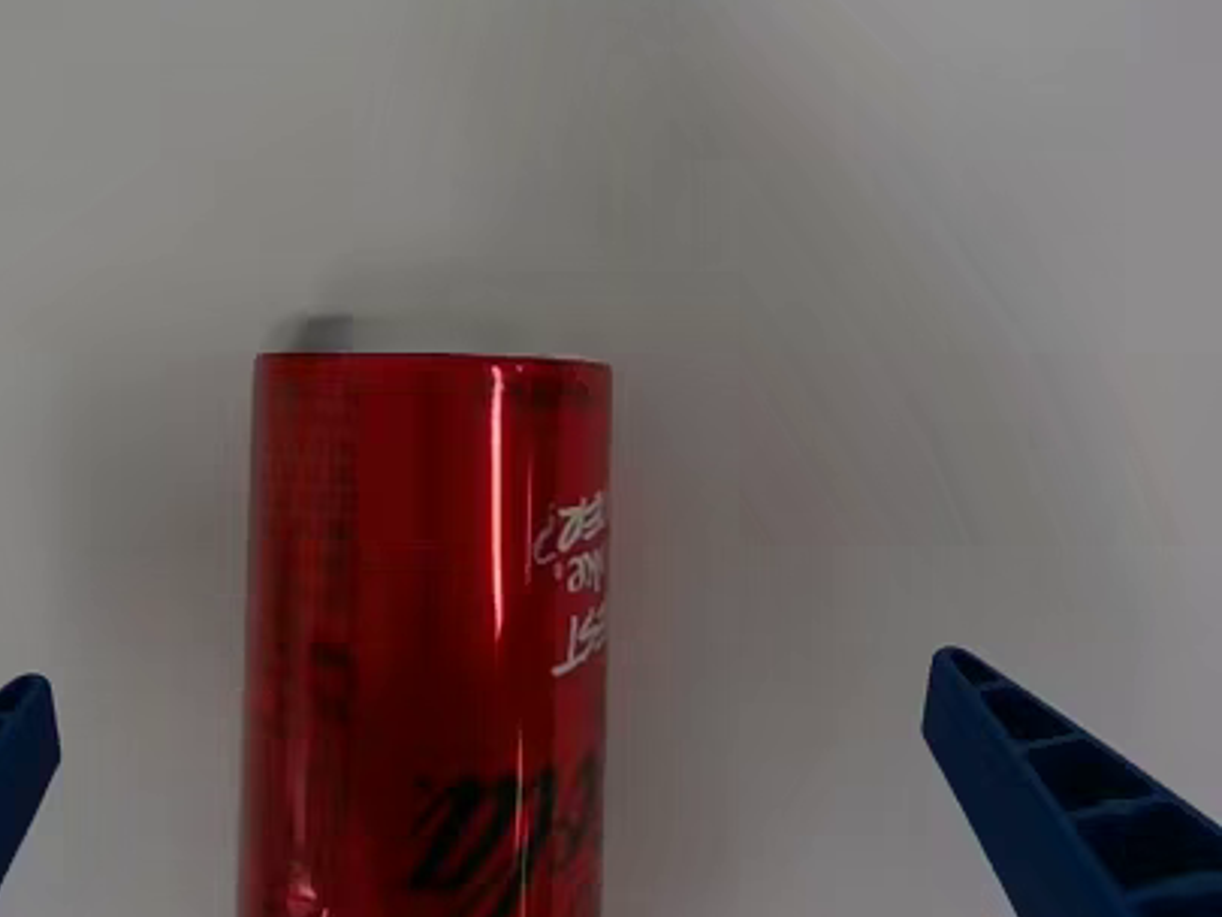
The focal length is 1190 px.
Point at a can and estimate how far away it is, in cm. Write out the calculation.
Location: (429, 625)
Endpoints: (246, 745), (602, 756)
Size in pixels = sqrt((602 - 246)^2 + (756 - 745)^2) = 356 px
Actual size: about 4.8 cm
Distance = focal length * actual size / size in pixels = 1190 * 4.8 / 356 = 16.0 cm
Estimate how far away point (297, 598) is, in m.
0.15
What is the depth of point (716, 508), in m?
0.19
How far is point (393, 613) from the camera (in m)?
0.15
